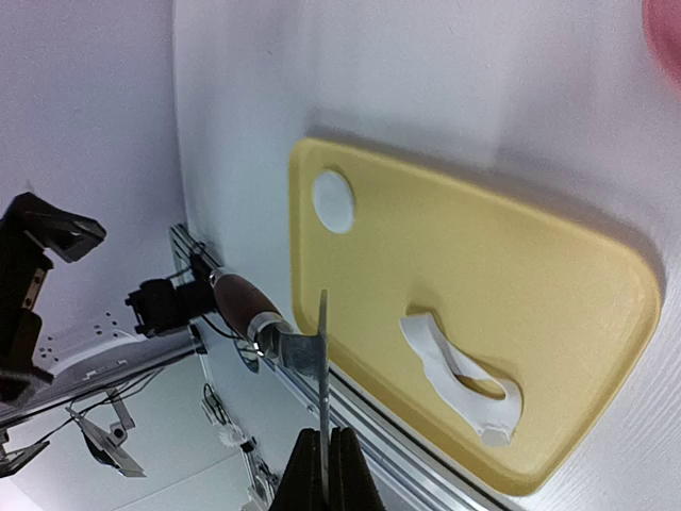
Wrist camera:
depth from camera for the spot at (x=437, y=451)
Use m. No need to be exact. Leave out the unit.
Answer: 0.25
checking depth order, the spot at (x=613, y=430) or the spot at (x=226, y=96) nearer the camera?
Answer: spot at (x=613, y=430)
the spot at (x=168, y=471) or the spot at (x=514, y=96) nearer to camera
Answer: spot at (x=514, y=96)
